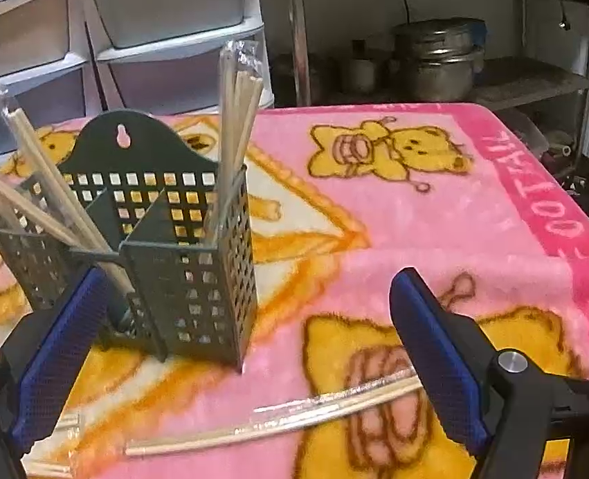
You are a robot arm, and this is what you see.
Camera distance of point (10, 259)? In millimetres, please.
The distance from the camera to point (10, 259) is 259 millimetres.
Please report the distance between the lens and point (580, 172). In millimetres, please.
Point (580, 172) appears at a camera distance of 1370 millimetres.
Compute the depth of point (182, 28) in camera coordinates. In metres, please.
In camera coordinates, point (182, 28) has a depth of 0.702 metres.
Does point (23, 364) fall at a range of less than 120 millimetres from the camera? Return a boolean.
True
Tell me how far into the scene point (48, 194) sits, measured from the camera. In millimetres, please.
The distance from the camera to point (48, 194) is 227 millimetres.
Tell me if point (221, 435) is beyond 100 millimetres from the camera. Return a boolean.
True
